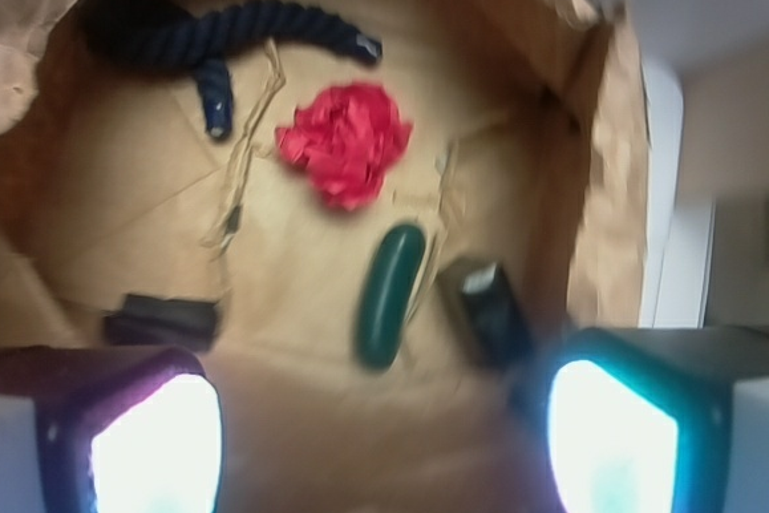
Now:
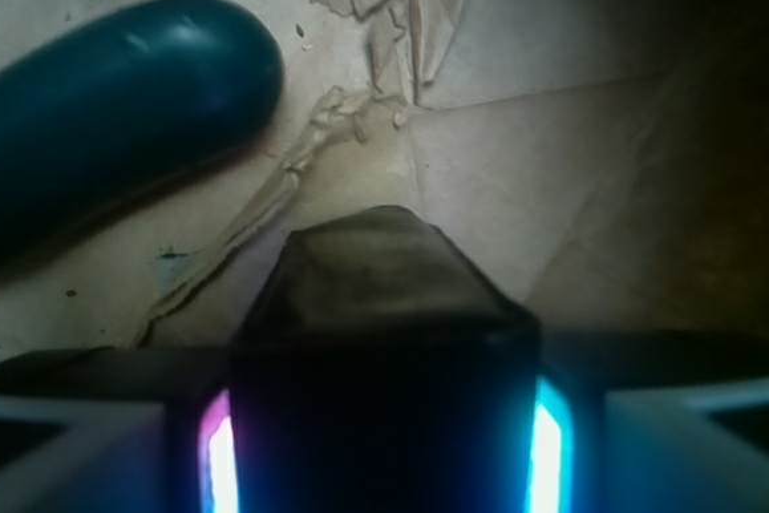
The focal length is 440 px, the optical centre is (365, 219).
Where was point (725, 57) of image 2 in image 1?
[554, 168]
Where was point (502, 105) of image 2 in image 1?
[488, 214]
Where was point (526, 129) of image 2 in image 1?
[499, 218]
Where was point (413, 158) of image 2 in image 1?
[467, 242]
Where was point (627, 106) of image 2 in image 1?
[528, 197]
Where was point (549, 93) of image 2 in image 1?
[501, 204]
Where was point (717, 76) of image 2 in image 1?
[554, 175]
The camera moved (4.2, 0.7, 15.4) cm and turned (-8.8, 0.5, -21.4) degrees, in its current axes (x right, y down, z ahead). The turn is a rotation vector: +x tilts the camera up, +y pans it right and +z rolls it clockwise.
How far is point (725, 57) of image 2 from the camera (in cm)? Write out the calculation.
In image 1: (554, 168)
Lens distortion: too large to triangulate
Depth by eye ≈ 7.5 cm
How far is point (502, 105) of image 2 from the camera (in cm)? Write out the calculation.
In image 1: (488, 214)
Lens distortion: small
With the camera's turn undone = (488, 214) rotated by (8.8, -0.5, 21.4) degrees = (490, 192)
Disparity in y = 192 − 105 = 87 px
Pixels from centre = 192 − 219 = -27 px
Depth = (focal length × move down − pixels from centre × move ahead) ÷ disparity = (440 × 0.7 − (-27) × 15.4) ÷ 87 = (308 − (-415.8)) ÷ 87 = 723.8 ÷ 87 = 8.3 cm
